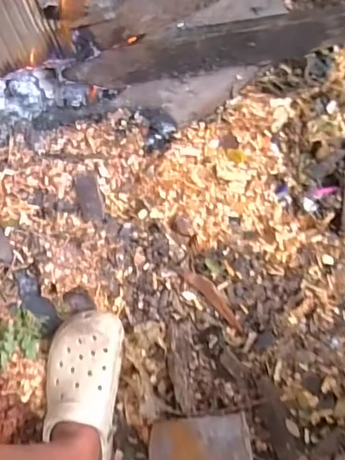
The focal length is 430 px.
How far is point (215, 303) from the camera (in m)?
0.654
